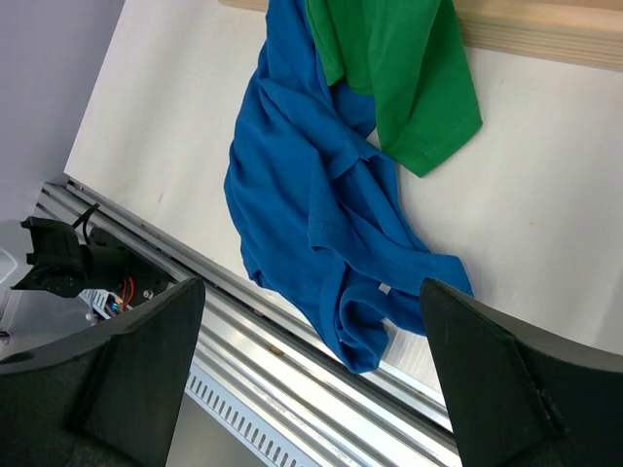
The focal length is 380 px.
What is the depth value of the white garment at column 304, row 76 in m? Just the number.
Can't see any white garment.
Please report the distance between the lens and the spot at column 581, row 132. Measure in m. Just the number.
0.315
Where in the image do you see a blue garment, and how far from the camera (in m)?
column 311, row 213, 0.371 meters
